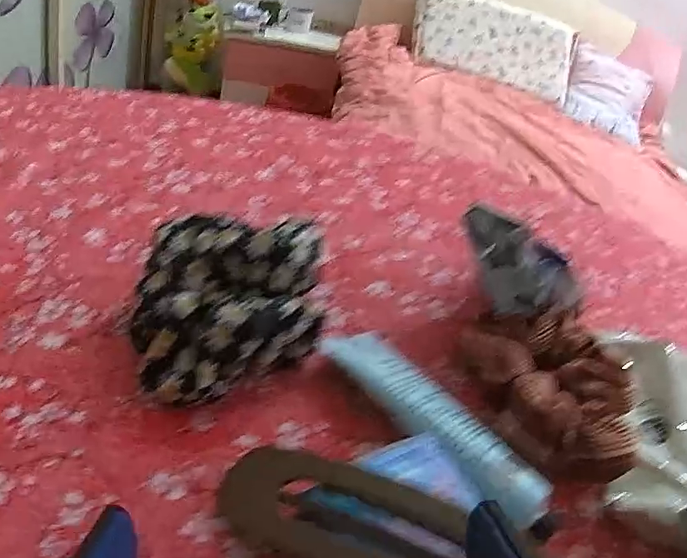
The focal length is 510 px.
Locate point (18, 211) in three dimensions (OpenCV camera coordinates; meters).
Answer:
(-0.182, -0.047, 0.249)

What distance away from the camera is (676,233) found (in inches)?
52.34

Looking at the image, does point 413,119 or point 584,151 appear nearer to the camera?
point 413,119

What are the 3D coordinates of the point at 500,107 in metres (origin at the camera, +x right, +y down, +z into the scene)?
(0.537, -0.607, 1.643)

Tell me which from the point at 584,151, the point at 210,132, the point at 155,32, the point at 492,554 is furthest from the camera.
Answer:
the point at 155,32

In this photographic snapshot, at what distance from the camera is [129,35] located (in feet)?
5.959

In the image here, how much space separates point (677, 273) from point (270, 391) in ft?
1.400

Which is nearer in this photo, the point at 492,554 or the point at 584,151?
the point at 492,554

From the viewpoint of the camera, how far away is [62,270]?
8.68 inches

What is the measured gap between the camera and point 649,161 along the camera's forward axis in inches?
72.50

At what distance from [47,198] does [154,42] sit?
2.097m

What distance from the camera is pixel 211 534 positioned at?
0.478 ft

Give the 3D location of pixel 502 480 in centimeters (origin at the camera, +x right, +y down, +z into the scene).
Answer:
(5.8, 7.0, 16.7)

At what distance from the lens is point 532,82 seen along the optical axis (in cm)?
186.1

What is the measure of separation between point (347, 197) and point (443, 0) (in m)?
1.819

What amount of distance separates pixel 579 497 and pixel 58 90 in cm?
49.5

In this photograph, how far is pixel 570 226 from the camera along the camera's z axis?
407mm

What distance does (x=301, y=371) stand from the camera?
21.0 cm

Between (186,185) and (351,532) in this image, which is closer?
(351,532)

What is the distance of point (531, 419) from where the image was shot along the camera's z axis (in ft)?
0.621

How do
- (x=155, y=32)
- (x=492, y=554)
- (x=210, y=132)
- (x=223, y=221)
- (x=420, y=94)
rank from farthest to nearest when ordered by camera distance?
(x=155, y=32), (x=420, y=94), (x=210, y=132), (x=223, y=221), (x=492, y=554)

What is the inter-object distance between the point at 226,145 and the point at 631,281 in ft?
1.074

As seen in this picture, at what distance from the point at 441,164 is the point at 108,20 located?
67.60 inches
